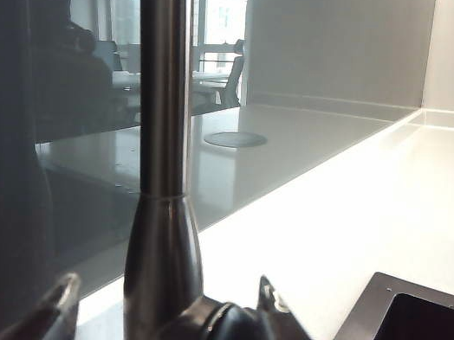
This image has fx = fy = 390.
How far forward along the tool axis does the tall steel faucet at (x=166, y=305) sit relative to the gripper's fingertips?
It's 0.055m.
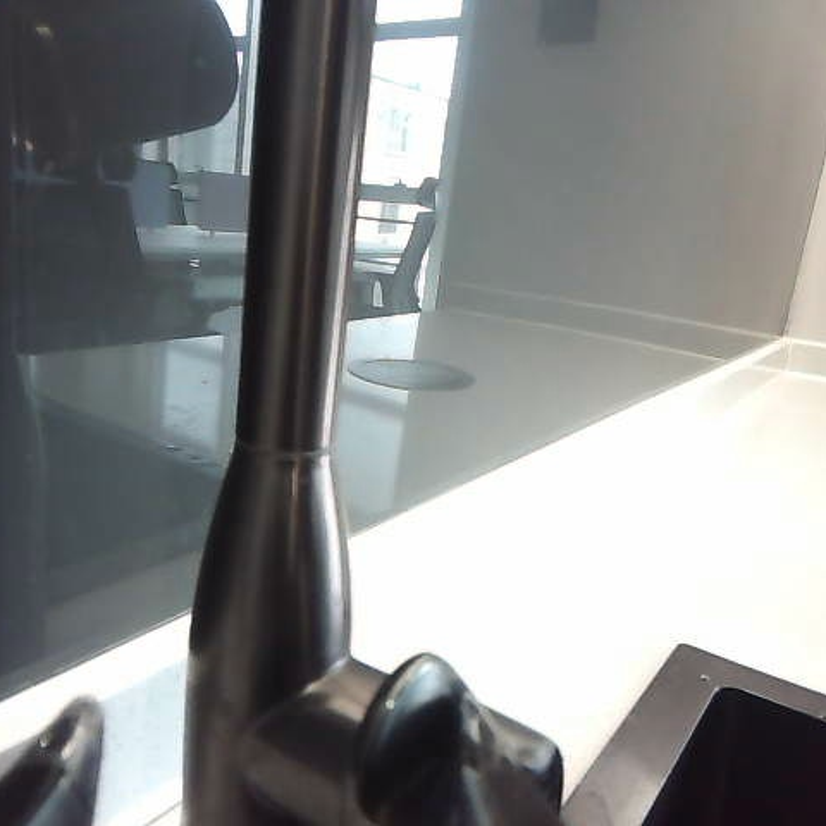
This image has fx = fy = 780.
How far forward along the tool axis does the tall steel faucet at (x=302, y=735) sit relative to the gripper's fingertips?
It's 0.051m.
